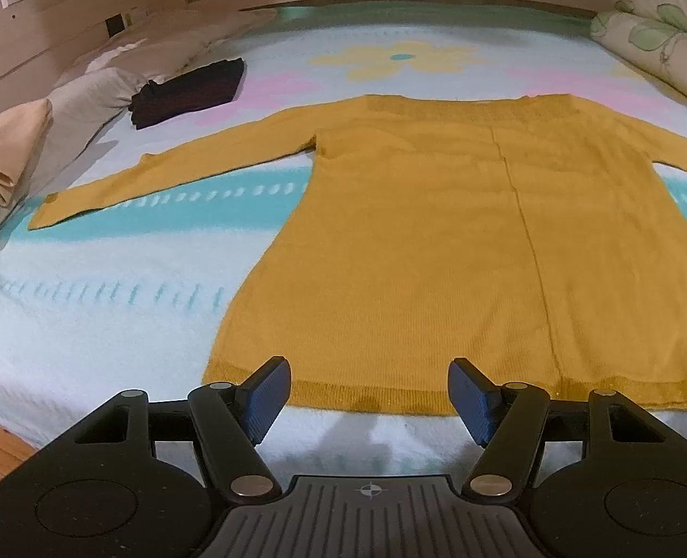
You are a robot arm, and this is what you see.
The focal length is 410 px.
the depth at the spot at x=537, y=177?
a) 25 inches b) 13 inches c) 46 inches
b) 13 inches

Identify the one closer to the camera: the spot at x=363, y=382 or the spot at x=451, y=210.
a) the spot at x=363, y=382 b) the spot at x=451, y=210
a) the spot at x=363, y=382

Taking 30 inches as the threshold, is the spot at x=667, y=190 beyond it from the camera?
a) No b) Yes
a) No

What's nearer the camera in this picture, the spot at x=444, y=75 or the spot at x=678, y=201?
a) the spot at x=444, y=75 b) the spot at x=678, y=201
b) the spot at x=678, y=201

How far away from the viewer does the spot at x=342, y=37 sit?
a) 10 inches b) 5 inches c) 18 inches d) 32 inches
d) 32 inches

Report the point-to-point distance between the spot at x=667, y=190 and the spot at x=444, y=75.
a) 15 inches b) 10 inches
a) 15 inches

